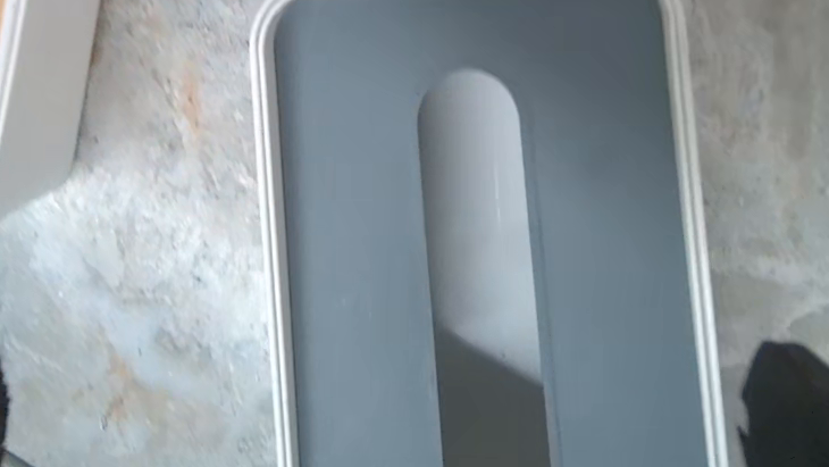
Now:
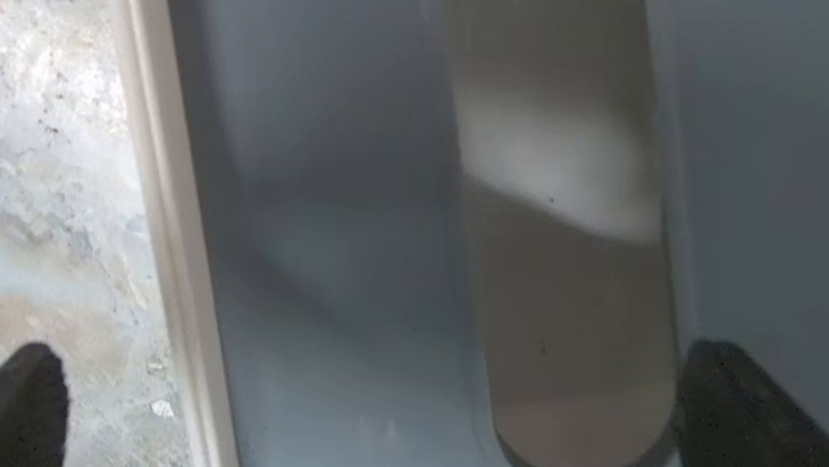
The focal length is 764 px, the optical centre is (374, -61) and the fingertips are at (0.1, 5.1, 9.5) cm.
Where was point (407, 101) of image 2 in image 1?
[404, 283]
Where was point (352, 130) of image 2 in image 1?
[375, 295]
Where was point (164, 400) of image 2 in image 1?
out of view
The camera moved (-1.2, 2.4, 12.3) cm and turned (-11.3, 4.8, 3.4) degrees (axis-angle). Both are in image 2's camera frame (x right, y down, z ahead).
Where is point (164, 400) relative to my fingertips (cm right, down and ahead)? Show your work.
In image 1: out of view, so can't triangulate
Depth by eye ≈ 18.1 cm
Right of the camera ≈ -5.0 cm
Down from the camera ≈ 10.1 cm
Offset = (right, down, depth) - fingertips = (-5.0, 10.1, 18.1) - (0.1, 5.1, 9.5) = (-5.1, 5.0, 8.6) cm
Is that point where the fingertips would close? no
